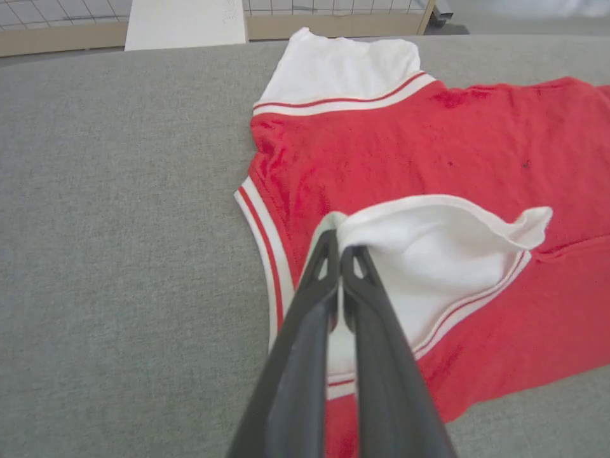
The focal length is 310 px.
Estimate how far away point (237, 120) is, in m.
0.25
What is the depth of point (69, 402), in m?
0.16
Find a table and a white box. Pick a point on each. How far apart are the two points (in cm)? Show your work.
Table: pixel (81, 191), depth ≈ 21.2 cm
White box: pixel (187, 22), depth ≈ 61.2 cm
Difference across the image ≈ 39.0 cm
Depth difference = 61.2 - 21.2 = 40.0 cm
Distance = √(difference across the image² + depth difference²) = √(39.0² + 40.0²) = 55.9 cm
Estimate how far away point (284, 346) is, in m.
0.07
